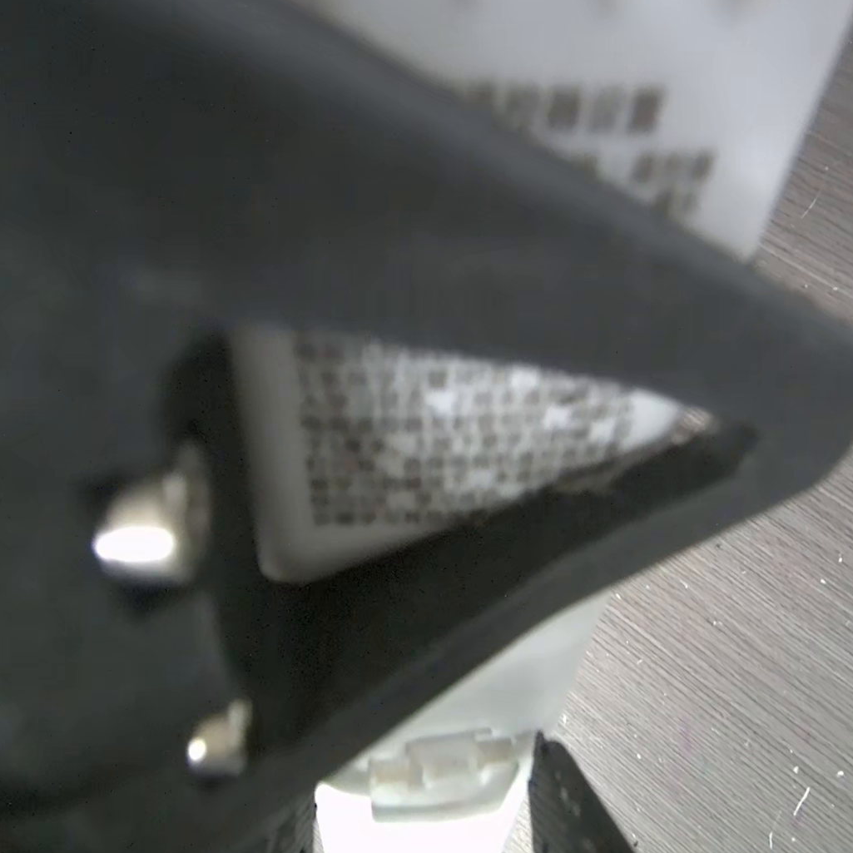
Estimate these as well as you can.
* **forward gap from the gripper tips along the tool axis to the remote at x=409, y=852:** 0.2 in
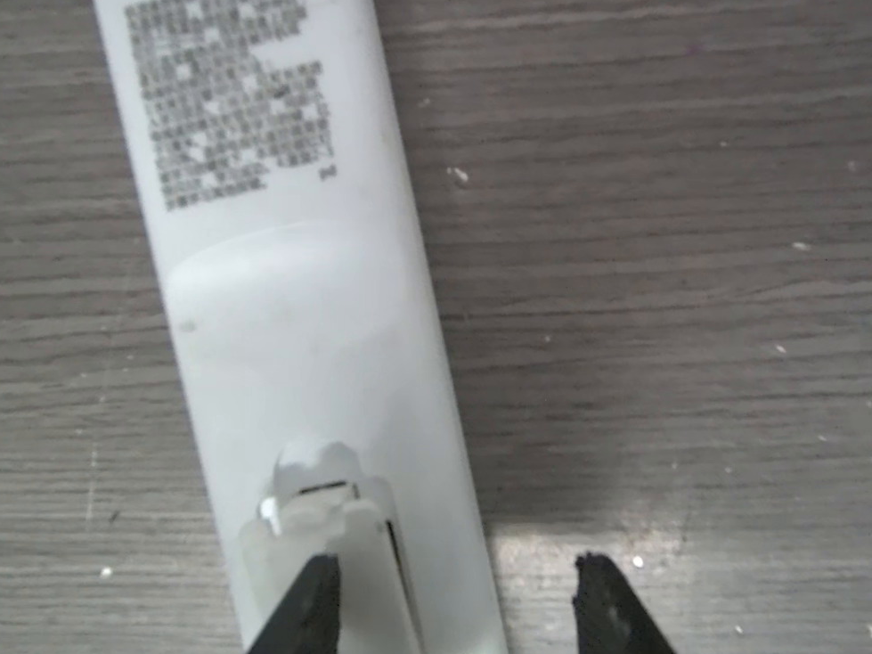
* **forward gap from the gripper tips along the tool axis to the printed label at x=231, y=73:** 1.8 in
